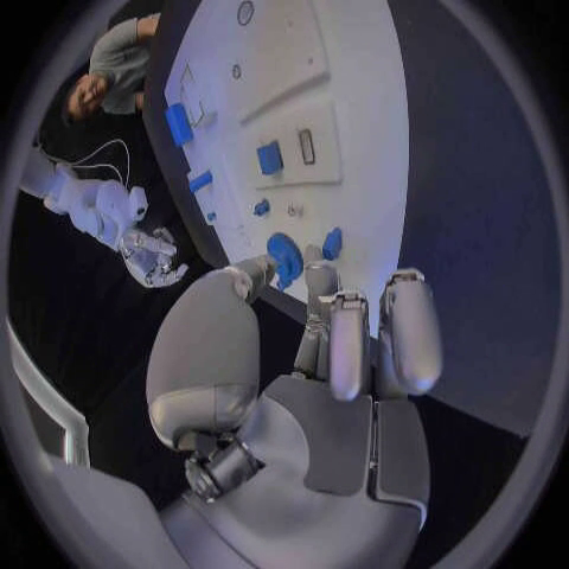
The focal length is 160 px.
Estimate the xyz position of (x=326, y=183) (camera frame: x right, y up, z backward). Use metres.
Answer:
(0.036, 0.073, -0.130)

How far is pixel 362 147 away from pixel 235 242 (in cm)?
28.3

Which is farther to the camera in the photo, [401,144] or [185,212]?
[185,212]

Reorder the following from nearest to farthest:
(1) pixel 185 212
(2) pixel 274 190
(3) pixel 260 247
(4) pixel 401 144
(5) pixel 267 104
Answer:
(4) pixel 401 144 < (5) pixel 267 104 < (2) pixel 274 190 < (3) pixel 260 247 < (1) pixel 185 212

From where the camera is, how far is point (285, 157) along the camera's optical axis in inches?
5.25

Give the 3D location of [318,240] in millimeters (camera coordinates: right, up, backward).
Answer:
(37, 41, -177)

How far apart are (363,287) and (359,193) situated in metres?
0.086

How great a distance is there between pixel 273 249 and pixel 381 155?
0.159 m

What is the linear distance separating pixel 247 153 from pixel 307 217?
95 millimetres

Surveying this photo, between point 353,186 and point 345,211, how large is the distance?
0.072ft

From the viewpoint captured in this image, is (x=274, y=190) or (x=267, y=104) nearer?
(x=267, y=104)

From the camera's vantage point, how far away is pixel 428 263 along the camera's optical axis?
0.101 meters

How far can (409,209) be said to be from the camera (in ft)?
0.307

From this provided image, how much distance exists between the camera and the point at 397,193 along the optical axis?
3.70 inches

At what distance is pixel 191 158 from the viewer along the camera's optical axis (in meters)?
0.253

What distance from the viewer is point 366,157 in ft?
0.311

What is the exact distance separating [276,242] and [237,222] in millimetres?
105

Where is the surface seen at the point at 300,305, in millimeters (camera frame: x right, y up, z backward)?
(26, -28, -290)

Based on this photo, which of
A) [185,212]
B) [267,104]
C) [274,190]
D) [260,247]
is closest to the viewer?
[267,104]

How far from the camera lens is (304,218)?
0.174 metres

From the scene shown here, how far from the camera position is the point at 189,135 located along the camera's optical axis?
20.4cm

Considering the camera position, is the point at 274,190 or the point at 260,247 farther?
the point at 260,247

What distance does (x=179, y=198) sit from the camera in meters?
0.455
